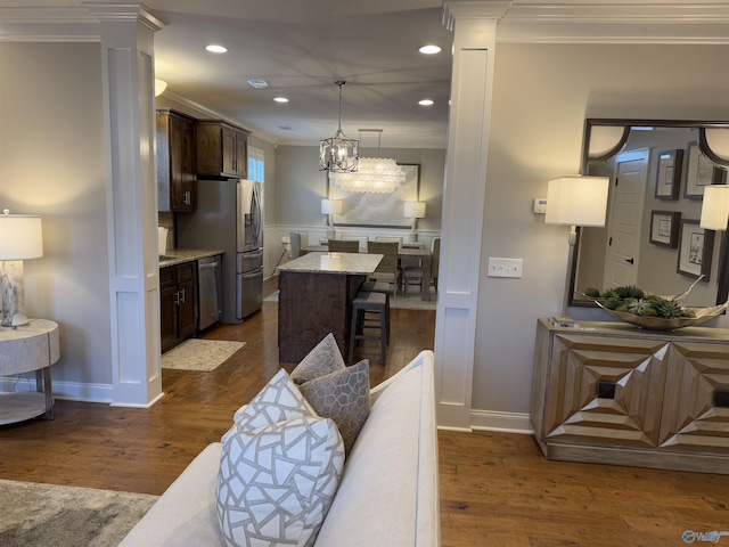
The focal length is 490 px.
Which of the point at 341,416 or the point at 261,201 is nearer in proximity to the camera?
the point at 341,416

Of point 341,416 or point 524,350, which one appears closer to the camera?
point 341,416

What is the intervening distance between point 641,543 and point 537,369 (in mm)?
1059

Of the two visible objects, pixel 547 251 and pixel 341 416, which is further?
pixel 547 251

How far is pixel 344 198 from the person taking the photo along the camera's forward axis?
369 inches

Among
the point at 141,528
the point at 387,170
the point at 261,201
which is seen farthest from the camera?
the point at 387,170

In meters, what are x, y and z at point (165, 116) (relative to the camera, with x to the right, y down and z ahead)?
(-2.01, -1.58, 4.93)

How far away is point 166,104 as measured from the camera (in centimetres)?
546

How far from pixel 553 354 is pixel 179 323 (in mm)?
3516

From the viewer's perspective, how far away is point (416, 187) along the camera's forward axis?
9.12 metres

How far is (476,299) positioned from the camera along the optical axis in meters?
3.08

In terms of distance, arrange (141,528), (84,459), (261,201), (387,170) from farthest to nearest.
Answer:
(387,170)
(261,201)
(84,459)
(141,528)

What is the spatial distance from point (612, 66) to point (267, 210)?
7.07 metres

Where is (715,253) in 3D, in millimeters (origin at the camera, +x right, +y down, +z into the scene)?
(2144, -122, 2979)

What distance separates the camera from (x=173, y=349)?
4.76 metres

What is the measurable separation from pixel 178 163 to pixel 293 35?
7.46 feet

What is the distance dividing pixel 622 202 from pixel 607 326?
2.58 ft

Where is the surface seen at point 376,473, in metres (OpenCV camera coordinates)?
(0.03, 0.48, 1.16)

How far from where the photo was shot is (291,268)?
4414mm

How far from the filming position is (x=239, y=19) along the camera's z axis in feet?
10.5

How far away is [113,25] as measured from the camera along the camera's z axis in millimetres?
3096

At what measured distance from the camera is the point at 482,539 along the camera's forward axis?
2.18m

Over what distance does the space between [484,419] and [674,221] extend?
173 cm
